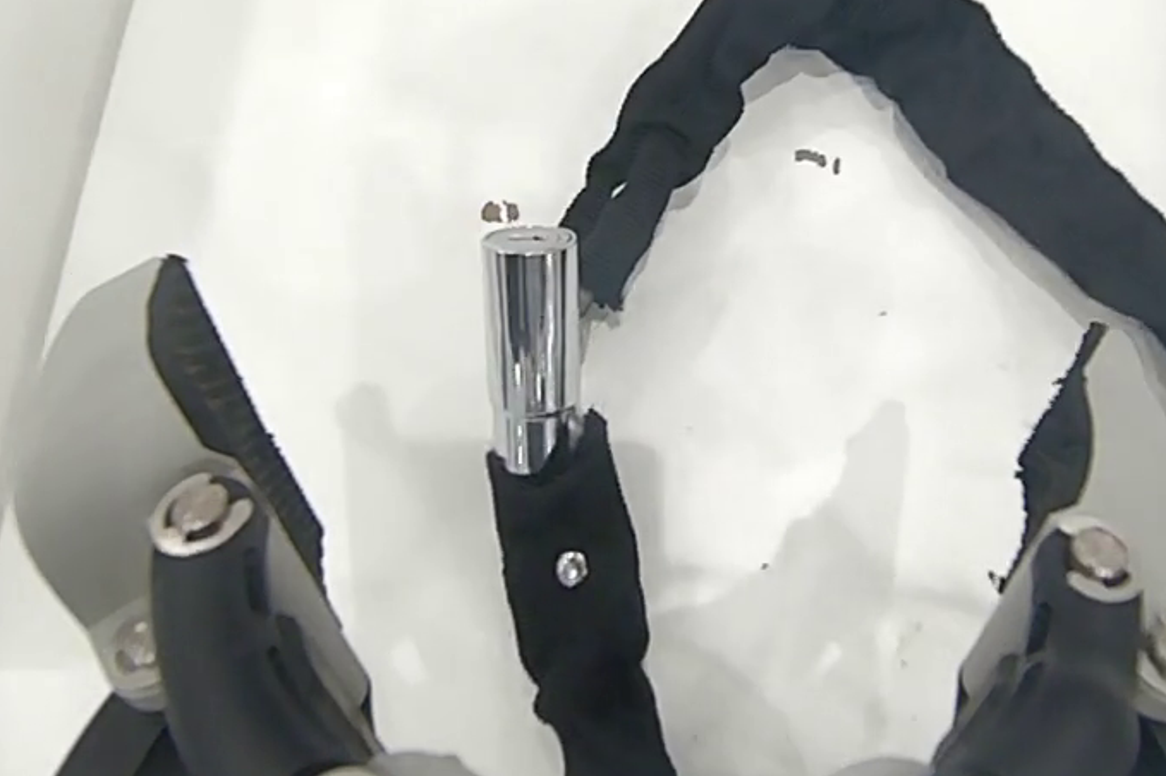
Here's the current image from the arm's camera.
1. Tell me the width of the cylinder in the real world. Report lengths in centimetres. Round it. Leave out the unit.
2
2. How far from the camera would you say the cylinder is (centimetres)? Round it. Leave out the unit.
15
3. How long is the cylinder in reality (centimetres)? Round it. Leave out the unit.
5
